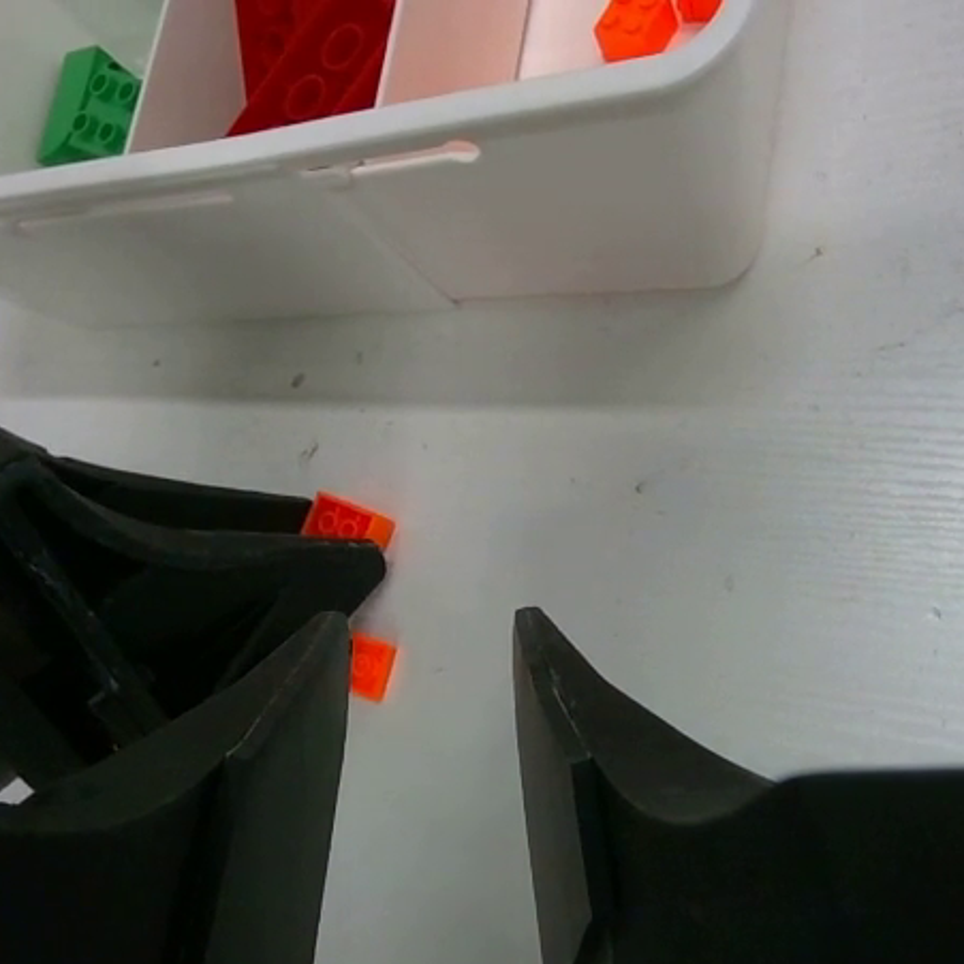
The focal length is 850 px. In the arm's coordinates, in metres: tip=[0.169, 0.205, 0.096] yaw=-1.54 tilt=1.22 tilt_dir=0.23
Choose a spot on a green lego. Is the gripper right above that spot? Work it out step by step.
Green lego: pixel (97, 90)
Spot straight below the gripper: (585, 673)
Gap right in the picture ≈ -0.160 m
Gap up in the picture ≈ 0.219 m
Picture right, in the arm's axes = (cos(yaw), sin(yaw)) = (cos(-1.54), sin(-1.54)) = (0.031, -1.000)
Picture up, in the arm's axes = (-sin(yaw), cos(yaw)) = (1.000, 0.031)
Move = gap right * picture right + gap up * picture up = -0.160 * (0.031, -1.000) + 0.219 * (1.000, 0.031) = (0.214, 0.167) m
Goal = tip + move = (0.169, 0.205) + (0.214, 0.167) = (0.383, 0.372) m
Distance to move = sqrt(0.214^2 + 0.167^2) = 0.271 m
Lined up (within 0.02 m)? 0.271 >= 0.02, so no
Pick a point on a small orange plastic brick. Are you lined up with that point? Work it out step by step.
Small orange plastic brick: pixel (618, 33)
Spot straight below the gripper: (585, 673)
Gap right in the picture ≈ 0.029 m
Gap up in the picture ≈ 0.169 m
Picture right, in the arm's axes = (cos(yaw), sin(yaw)) = (cos(-1.54), sin(-1.54)) = (0.031, -1.000)
Picture up, in the arm's axes = (-sin(yaw), cos(yaw)) = (1.000, 0.031)
Move = gap right * picture right + gap up * picture up = 0.029 * (0.031, -1.000) + 0.169 * (1.000, 0.031) = (0.170, -0.024) m
Goal = tip + move = (0.169, 0.205) + (0.170, -0.024) = (0.339, 0.181) m
Distance to move = sqrt(0.170^2 + (-0.024)^2) = 0.172 m
Lined up (within 0.02 m)? 0.172 >= 0.02, so no
